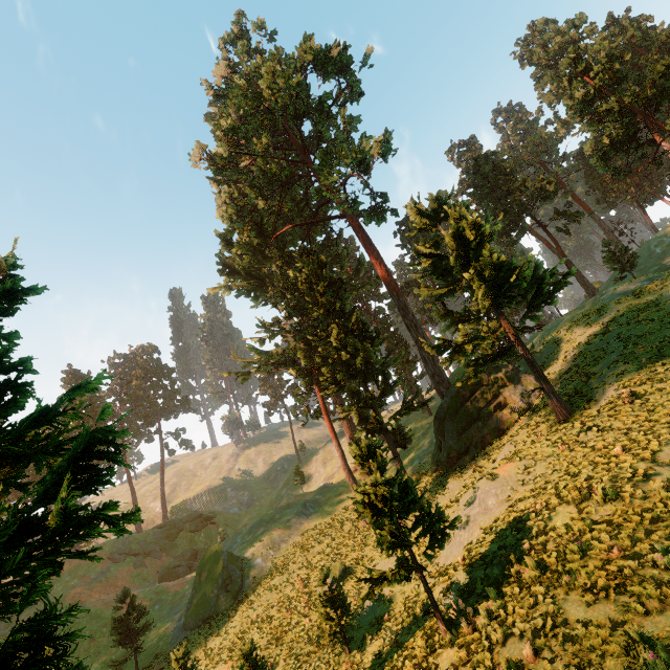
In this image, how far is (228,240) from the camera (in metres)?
45.9

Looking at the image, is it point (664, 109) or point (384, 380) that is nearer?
point (384, 380)

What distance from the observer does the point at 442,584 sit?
14.0 m

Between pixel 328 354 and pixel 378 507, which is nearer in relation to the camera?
pixel 378 507

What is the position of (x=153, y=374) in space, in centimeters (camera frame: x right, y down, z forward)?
(-3714, 803, 6850)

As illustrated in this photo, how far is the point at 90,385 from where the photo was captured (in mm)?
3863

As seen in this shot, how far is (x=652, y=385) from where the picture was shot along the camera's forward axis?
51.8 feet

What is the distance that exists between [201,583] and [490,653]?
98.1 ft

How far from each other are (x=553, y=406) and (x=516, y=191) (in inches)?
1234

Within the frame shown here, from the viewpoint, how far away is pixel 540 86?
57031 mm

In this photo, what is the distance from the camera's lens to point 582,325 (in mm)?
28516

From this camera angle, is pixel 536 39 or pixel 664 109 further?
pixel 536 39

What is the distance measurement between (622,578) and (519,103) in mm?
89652

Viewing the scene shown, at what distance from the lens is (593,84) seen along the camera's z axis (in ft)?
103

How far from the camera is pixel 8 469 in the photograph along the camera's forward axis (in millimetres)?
3727

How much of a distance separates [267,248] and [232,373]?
644 inches

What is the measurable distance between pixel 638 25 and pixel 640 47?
120 inches

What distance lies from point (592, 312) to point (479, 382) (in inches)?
494

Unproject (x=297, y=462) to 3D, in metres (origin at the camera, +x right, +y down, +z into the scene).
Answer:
(-7.62, 26.08, 68.69)

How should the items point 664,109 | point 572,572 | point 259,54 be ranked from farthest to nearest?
point 664,109, point 259,54, point 572,572

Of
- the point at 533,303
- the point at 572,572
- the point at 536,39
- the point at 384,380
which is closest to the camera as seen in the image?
the point at 572,572

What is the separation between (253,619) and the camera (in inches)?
915

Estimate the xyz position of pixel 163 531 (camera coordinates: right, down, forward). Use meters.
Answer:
(-26.57, 30.47, 52.00)
